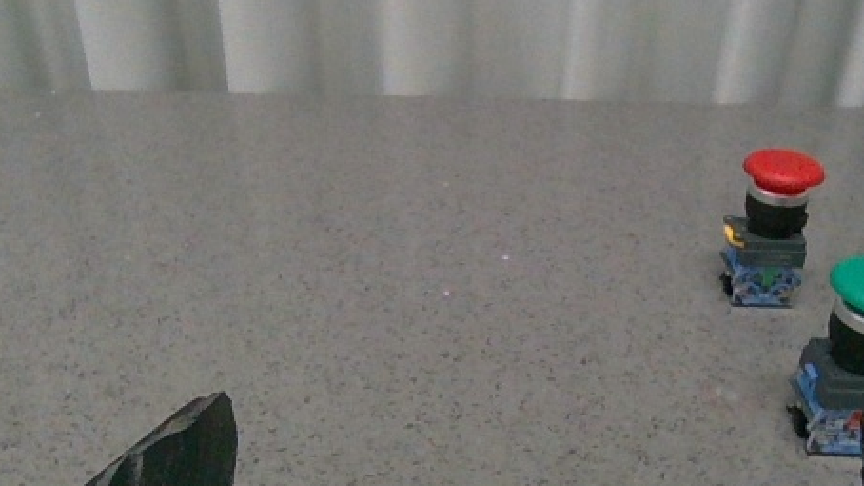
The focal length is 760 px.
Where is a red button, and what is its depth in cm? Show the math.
Location: (781, 172)
Opposite edges: (746, 172), (823, 172)
Span in the image = 823 - 746 = 77 px
Actual span ≈ 3.5 cm
Distance from the camera = focal length * actual span / span in the image = 760 * 3.5 / 77 = 34.5 cm
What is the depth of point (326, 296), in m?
0.404
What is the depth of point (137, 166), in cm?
55.8
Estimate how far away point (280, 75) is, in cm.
70.4
